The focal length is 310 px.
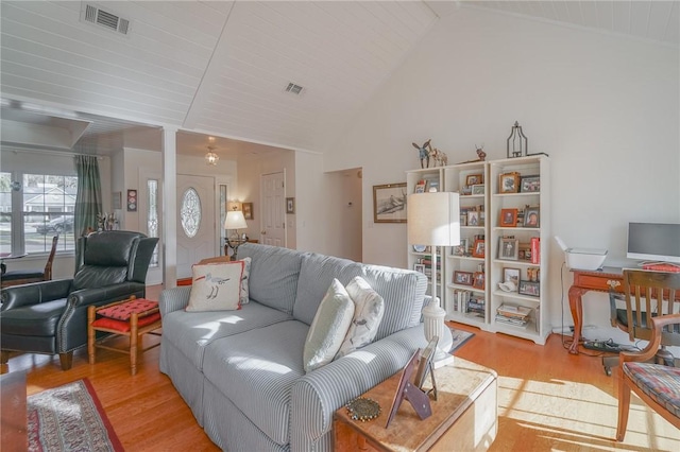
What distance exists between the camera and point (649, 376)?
1.50m

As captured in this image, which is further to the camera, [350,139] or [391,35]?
[350,139]

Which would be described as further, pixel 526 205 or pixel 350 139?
pixel 350 139

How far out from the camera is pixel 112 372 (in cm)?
247

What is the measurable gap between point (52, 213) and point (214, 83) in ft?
12.7

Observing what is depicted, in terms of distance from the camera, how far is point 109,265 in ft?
10.3

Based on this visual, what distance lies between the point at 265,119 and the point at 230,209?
108 inches

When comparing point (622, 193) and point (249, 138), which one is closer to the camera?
point (622, 193)

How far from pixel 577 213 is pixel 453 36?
8.44 ft

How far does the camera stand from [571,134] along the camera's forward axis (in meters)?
3.13

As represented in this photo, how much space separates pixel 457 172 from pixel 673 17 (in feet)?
6.67

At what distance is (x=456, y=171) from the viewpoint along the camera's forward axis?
3.80 m

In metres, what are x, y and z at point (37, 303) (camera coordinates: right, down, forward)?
(-2.71, 0.70, 2.79)

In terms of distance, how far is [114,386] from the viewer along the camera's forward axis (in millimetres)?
2266

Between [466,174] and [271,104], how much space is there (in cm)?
266

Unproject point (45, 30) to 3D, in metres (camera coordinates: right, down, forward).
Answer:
(-2.38, -1.58, 2.51)

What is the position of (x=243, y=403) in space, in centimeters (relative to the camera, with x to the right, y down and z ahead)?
(-45, 83, 145)

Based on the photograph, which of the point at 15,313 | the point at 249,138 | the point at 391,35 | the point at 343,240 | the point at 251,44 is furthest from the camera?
the point at 343,240

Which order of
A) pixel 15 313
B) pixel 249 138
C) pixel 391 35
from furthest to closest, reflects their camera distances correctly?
pixel 249 138 → pixel 391 35 → pixel 15 313

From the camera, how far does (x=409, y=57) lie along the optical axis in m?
4.32

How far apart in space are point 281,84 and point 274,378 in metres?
3.52

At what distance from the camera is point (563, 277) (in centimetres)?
322

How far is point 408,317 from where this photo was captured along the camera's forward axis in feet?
5.56
